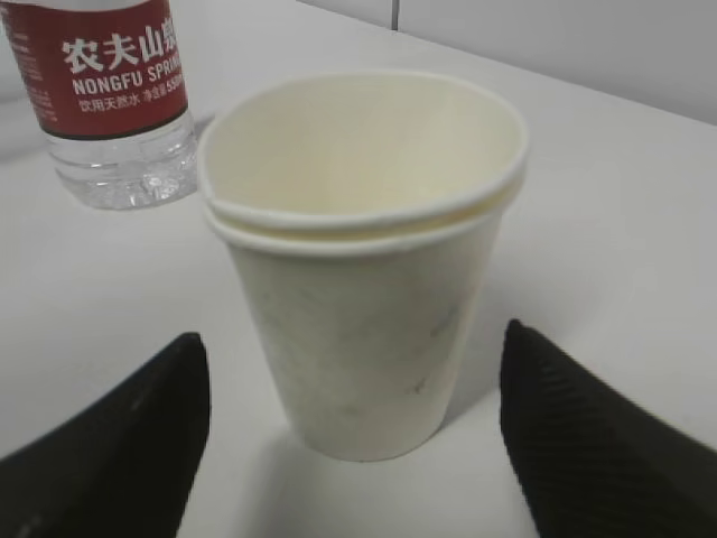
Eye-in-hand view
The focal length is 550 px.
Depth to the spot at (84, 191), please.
24.8cm.
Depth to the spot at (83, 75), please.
21.3cm.
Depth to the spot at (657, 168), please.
28.6cm.
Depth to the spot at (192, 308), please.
20.4cm.
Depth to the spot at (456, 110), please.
14.5cm.
